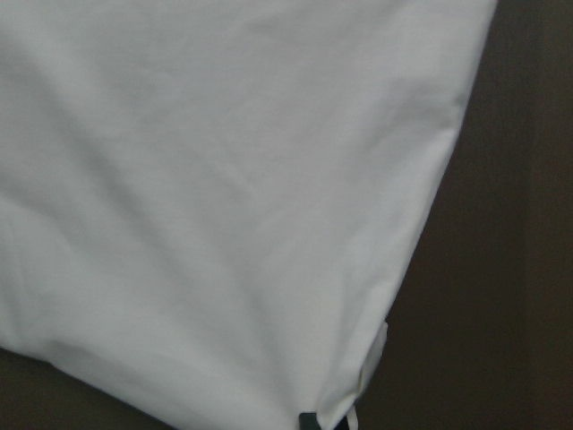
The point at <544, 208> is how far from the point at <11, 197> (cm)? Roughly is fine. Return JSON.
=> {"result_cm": 26}
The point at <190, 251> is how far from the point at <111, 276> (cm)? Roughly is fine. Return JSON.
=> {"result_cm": 4}
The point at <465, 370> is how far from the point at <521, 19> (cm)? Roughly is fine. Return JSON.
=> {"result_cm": 16}
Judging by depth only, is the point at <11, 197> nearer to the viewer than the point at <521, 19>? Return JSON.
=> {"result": false}
